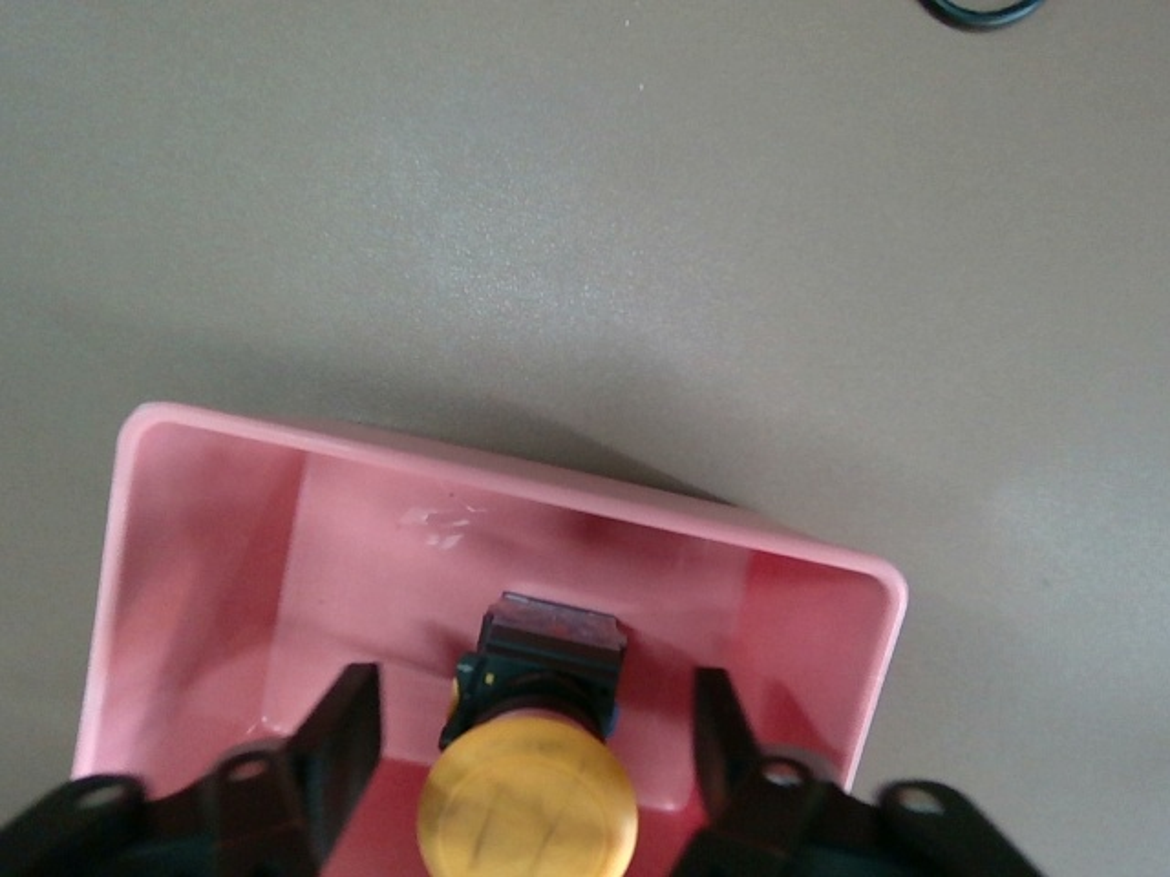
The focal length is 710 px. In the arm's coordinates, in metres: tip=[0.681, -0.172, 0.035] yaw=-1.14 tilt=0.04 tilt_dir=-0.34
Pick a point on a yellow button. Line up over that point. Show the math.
Yellow button: pixel (527, 815)
Spot straight below the gripper: (543, 698)
Gap right in the picture ≈ -0.001 m
Gap up in the picture ≈ 0.000 m
Picture right, in the arm's axes = (cos(yaw), sin(yaw)) = (cos(-1.14), sin(-1.14)) = (0.418, -0.909)
Picture up, in the arm's axes = (-sin(yaw), cos(yaw)) = (0.909, 0.418)
Move = gap right · picture right + gap up · picture up = -0.001 · (0.418, -0.909) + 0.000 · (0.909, 0.418) = (0.000, 0.001) m
Goal = tip + move = (0.681, -0.172) + (0.000, 0.001) = (0.681, -0.171) m
Length of the move = √(0.000² + 0.001²) = 0.001 m
Already lined up (within 0.02 m)? 0.001 < 0.02, so yes
